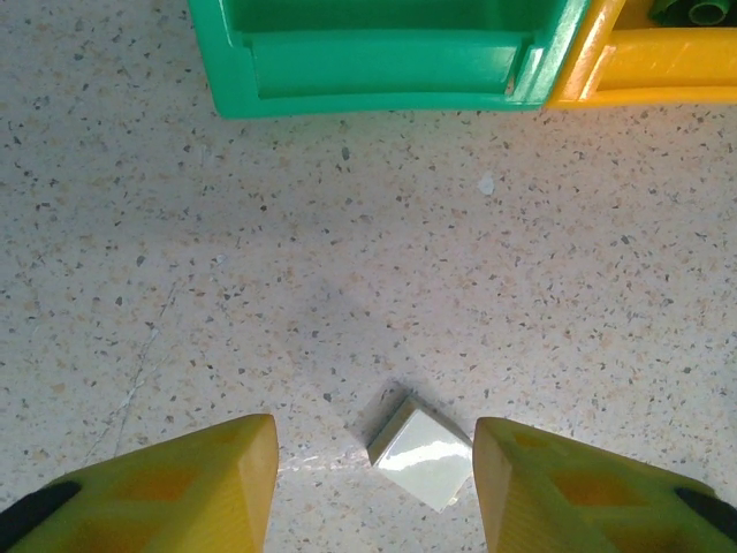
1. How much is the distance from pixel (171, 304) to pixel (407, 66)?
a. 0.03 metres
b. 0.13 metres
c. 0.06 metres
b
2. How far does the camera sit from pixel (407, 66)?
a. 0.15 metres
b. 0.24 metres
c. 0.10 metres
a
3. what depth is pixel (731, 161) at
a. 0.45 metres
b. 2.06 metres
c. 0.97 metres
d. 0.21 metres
d
